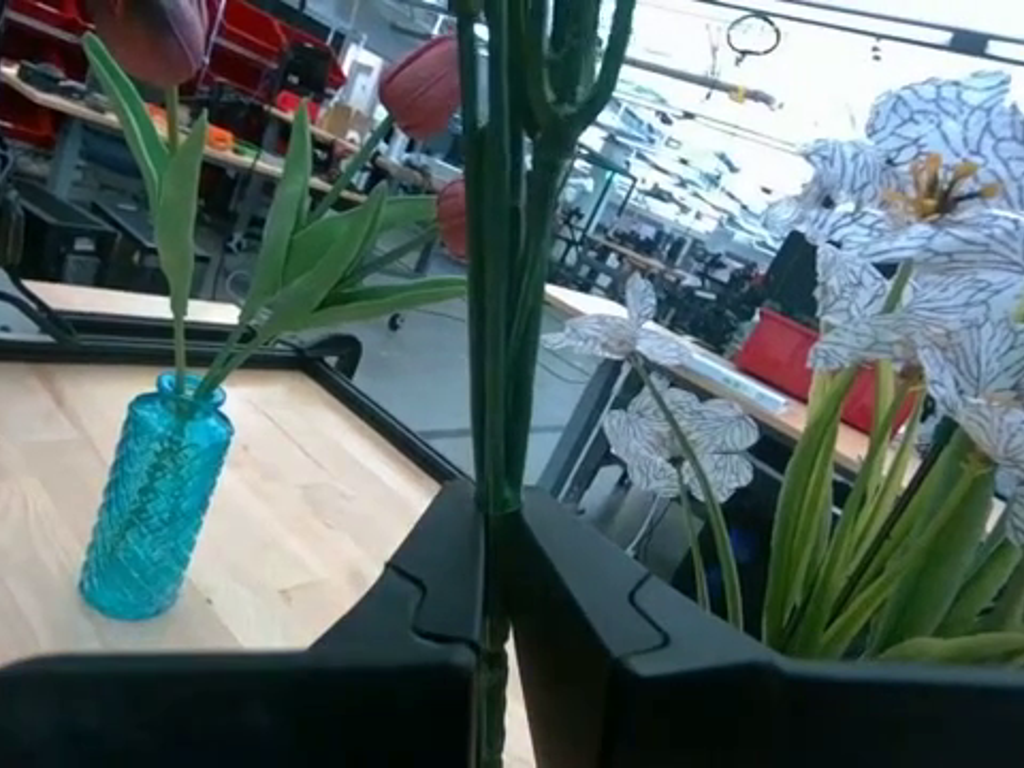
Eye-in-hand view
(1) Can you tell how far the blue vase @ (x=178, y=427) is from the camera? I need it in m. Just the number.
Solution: 0.35
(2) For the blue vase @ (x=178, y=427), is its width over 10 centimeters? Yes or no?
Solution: No.
